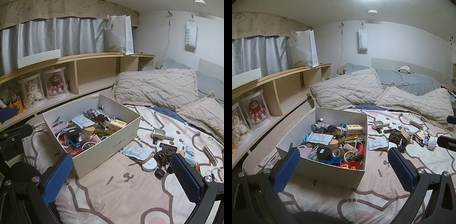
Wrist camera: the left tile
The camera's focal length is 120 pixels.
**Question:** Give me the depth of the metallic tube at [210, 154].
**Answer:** ~13.5 in

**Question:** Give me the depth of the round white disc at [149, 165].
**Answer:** ~13.7 in

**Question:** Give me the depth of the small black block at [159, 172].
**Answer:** ~12.3 in

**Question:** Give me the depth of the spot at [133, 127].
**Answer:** ~17.2 in

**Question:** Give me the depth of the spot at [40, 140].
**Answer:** ~16.9 in

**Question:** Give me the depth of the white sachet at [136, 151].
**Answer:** ~16.0 in

